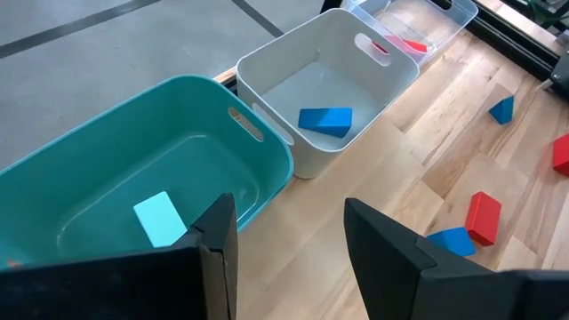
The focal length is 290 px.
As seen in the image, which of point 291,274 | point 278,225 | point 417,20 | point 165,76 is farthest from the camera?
point 165,76

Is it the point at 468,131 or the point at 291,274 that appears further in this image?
the point at 468,131

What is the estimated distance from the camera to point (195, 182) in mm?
301

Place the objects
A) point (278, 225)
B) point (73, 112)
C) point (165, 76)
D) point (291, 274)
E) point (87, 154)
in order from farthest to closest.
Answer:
point (165, 76)
point (73, 112)
point (278, 225)
point (291, 274)
point (87, 154)

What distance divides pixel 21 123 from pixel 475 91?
61.14 inches

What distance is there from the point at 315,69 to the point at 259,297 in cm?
30.3

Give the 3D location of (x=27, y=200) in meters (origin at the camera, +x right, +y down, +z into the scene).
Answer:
(-0.198, 0.029, 0.217)

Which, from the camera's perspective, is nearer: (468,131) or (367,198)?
(367,198)

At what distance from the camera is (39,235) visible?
231mm

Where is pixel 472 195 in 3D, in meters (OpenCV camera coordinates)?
(0.243, 0.042, 0.373)

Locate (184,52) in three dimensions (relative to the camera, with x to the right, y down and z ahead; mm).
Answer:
(-540, -582, 1519)

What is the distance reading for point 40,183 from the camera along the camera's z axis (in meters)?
0.221

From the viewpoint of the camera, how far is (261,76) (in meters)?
0.339

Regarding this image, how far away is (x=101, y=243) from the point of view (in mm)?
257

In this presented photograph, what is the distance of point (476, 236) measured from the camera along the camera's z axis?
0.332 metres

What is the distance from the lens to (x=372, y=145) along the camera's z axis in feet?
1.234

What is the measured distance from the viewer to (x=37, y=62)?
1.304 meters

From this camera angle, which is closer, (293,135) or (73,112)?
(293,135)

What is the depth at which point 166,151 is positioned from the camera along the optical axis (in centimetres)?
30.7

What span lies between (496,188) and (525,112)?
0.623ft

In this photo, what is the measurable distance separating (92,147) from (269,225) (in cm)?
17.6

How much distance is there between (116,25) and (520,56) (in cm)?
173.9

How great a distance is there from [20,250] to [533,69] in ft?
2.510
